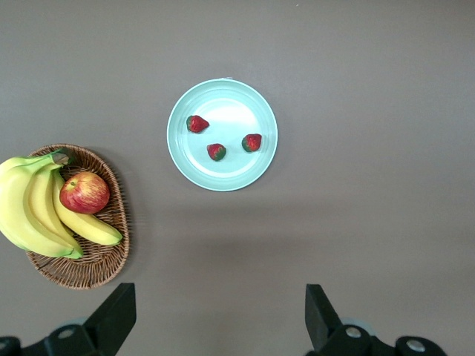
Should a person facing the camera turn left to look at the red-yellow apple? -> no
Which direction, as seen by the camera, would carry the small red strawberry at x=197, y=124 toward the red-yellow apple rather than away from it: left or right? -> left
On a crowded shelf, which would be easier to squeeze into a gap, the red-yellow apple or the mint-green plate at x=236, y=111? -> the red-yellow apple
